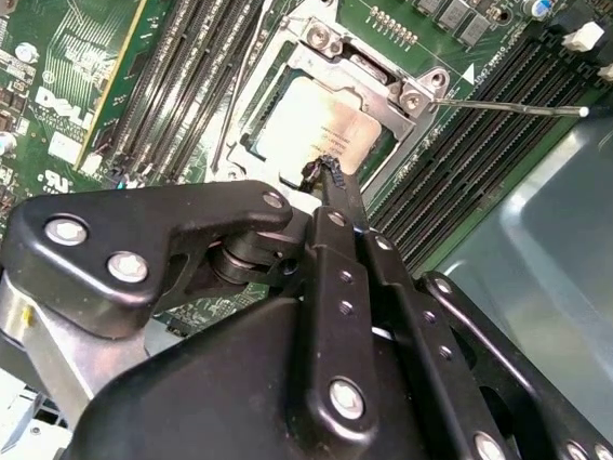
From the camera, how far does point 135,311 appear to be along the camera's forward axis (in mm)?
69

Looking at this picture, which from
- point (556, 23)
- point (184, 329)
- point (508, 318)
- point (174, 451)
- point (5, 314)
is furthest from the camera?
point (184, 329)

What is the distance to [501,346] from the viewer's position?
0.110 metres

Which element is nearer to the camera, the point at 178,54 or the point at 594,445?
the point at 594,445

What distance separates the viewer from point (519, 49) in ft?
0.549

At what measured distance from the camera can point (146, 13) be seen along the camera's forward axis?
14.1 cm

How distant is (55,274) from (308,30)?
13.5cm

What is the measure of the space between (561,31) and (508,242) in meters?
0.087

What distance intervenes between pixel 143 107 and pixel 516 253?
172 mm

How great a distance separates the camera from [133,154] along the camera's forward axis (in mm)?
190

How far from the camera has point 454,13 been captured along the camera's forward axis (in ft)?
0.521

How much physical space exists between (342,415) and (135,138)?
0.163 m

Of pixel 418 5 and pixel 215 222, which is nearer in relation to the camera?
pixel 215 222

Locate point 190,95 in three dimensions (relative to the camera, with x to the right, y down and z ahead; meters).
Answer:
(-0.049, -0.057, 0.179)

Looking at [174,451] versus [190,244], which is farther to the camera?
[190,244]

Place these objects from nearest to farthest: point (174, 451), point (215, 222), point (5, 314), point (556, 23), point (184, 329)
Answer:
point (174, 451) < point (5, 314) < point (215, 222) < point (556, 23) < point (184, 329)

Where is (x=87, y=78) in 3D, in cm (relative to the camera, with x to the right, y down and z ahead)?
(-9.4, -6.5, 17.8)

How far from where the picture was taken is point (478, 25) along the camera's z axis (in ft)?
0.526

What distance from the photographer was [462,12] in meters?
0.158

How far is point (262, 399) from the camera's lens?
0.067m

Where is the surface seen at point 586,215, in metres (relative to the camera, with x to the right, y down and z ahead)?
(0.110, -0.006, 0.168)

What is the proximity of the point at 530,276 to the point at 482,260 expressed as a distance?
3.0cm

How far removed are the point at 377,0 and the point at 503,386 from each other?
0.140 metres
